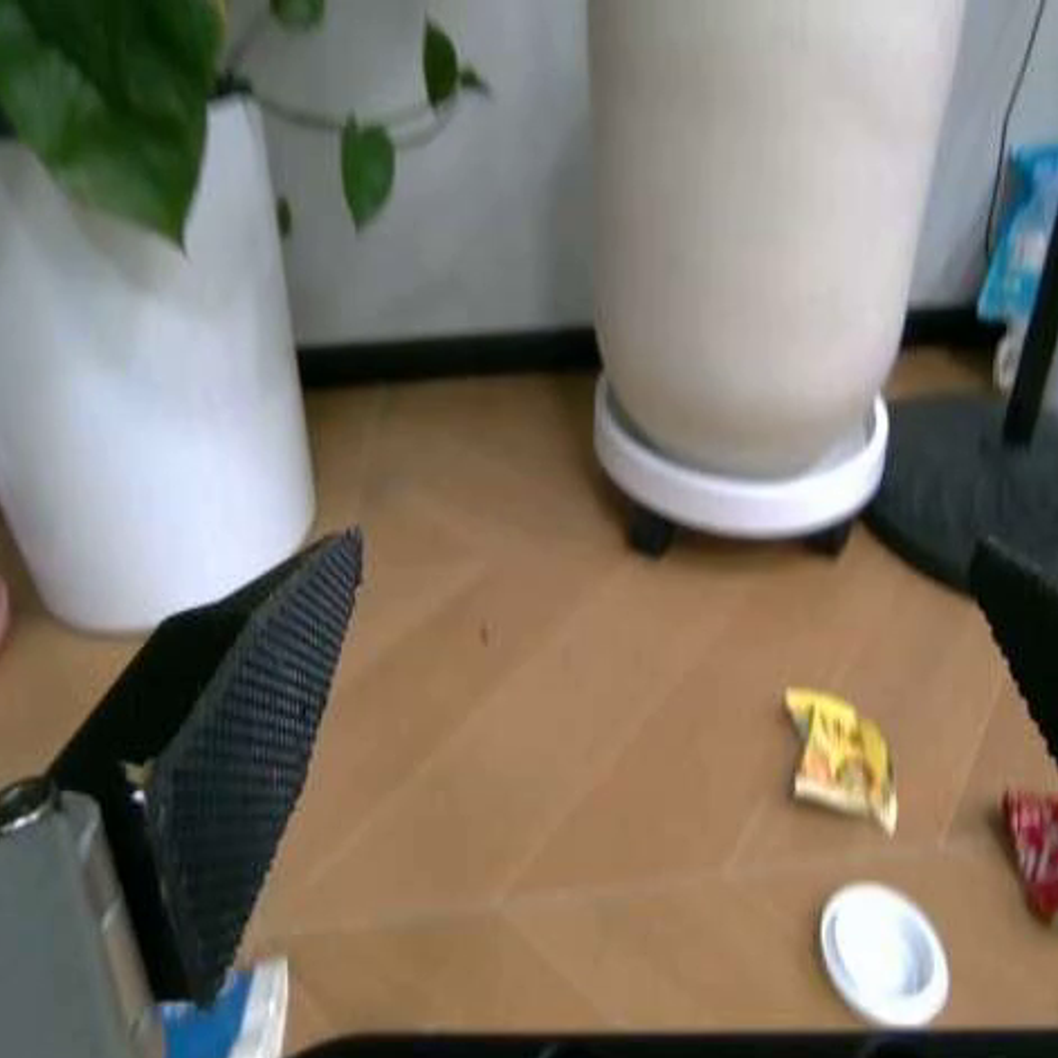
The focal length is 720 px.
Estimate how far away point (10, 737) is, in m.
0.738
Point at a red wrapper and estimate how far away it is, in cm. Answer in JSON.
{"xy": [1054, 859], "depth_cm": 58.5}
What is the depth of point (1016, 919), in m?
0.598
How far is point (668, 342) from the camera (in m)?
0.799
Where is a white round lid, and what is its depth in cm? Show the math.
Pixel: (881, 953)
Edge pixels: (823, 955), (946, 955)
Size in pixels = 946 - 823 = 123 px
Real size ≈ 9.6 cm
Distance from the camera = focal length × real size / size in pixels = 720 × 9.6 / 123 = 56.2 cm
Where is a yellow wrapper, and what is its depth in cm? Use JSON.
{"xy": [843, 755], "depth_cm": 69.0}
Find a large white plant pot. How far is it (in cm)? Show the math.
Pixel: (742, 223)
Edge pixels: (596, 239), (915, 239)
Size in pixels = 915 - 596 = 319 px
Real size ≈ 34.7 cm
Distance from the camera = focal length × real size / size in pixels = 720 × 34.7 / 319 = 78.3 cm
